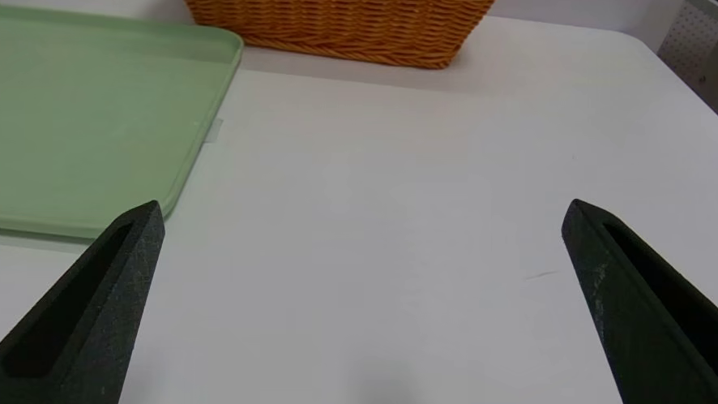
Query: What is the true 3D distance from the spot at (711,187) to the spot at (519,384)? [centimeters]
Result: 23.5
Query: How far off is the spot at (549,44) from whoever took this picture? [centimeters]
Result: 55.2
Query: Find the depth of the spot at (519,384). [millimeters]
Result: 219
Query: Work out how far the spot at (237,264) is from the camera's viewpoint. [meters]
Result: 0.251
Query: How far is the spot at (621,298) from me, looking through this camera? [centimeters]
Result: 9.7
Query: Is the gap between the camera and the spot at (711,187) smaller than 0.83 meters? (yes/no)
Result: yes
